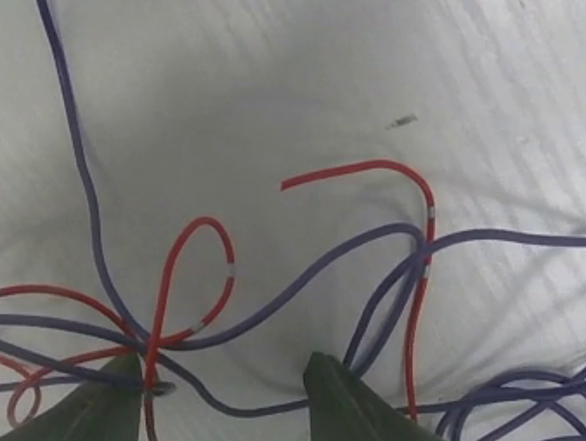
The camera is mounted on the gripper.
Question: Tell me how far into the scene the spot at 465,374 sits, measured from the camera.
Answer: about 0.149 m

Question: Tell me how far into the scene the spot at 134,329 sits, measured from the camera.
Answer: about 0.151 m

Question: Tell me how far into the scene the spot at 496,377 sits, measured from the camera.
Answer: about 0.149 m

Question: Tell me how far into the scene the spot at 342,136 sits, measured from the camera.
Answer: about 0.136 m

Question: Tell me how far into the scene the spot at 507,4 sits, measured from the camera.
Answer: about 0.128 m

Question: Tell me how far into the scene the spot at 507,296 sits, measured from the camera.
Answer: about 0.143 m

